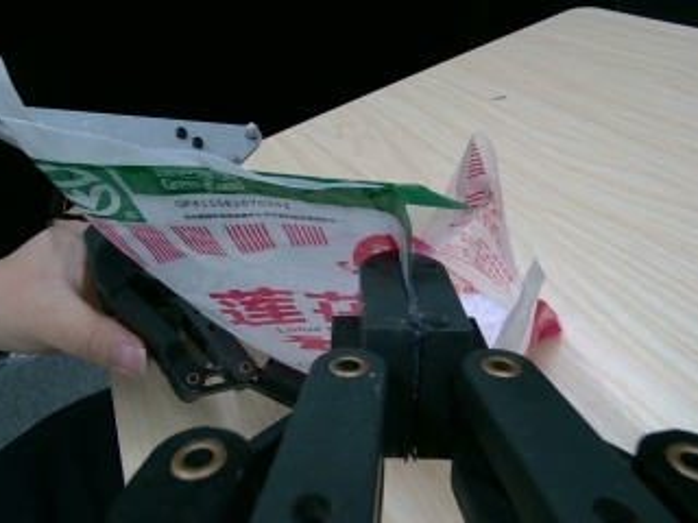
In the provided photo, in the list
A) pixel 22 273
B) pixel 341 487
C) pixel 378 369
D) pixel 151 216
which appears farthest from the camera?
pixel 22 273

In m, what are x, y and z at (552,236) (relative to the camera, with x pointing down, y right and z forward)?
(-0.016, 0.130, 0.299)

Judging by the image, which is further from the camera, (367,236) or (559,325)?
(559,325)

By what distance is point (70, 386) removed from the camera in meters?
1.16

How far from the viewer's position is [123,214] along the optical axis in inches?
5.48

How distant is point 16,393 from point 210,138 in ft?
4.28

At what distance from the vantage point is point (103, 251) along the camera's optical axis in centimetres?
20.7

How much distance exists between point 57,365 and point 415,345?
138.6cm

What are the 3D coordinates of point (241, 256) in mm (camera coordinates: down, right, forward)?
(-2, -30, 134)

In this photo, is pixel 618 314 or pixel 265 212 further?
pixel 618 314

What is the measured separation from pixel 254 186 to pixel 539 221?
0.25m

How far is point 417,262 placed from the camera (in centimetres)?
12.1

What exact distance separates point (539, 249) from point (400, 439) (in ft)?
0.79

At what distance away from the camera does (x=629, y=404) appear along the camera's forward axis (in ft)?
0.70

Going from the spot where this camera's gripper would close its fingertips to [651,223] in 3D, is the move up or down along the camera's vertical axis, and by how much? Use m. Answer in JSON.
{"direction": "up", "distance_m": 0.030}

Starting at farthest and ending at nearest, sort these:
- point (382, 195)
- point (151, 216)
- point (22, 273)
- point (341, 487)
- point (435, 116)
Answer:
1. point (435, 116)
2. point (22, 273)
3. point (151, 216)
4. point (382, 195)
5. point (341, 487)

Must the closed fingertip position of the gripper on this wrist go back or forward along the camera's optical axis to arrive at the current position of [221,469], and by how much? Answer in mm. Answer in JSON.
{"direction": "back", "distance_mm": 58}

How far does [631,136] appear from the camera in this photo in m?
0.36

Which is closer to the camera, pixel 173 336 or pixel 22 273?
pixel 173 336

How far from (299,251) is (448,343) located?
0.211 ft

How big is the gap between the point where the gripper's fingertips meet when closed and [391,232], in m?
0.02

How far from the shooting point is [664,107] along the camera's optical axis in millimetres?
376

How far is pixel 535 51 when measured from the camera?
1.622 feet

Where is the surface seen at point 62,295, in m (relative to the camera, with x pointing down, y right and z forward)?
(0.016, -0.133, 0.220)

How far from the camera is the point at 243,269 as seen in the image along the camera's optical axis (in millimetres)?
138

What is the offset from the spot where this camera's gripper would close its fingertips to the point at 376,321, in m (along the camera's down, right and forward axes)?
(0.004, -0.006, -0.031)

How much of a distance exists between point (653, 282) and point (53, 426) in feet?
1.41
